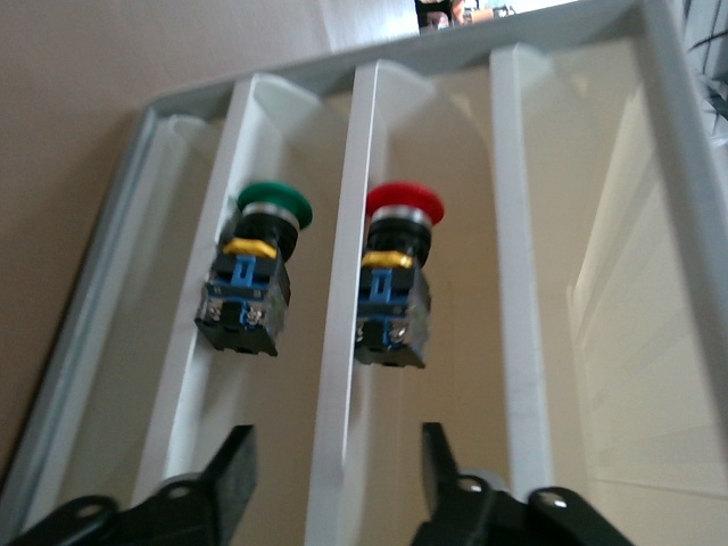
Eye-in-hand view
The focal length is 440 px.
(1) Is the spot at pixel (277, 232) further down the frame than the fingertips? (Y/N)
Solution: N.
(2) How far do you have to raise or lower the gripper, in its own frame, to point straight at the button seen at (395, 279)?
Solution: Up 0.060 m.
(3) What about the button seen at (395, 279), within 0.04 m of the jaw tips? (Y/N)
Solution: N.
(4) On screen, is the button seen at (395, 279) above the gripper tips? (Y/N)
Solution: Y.
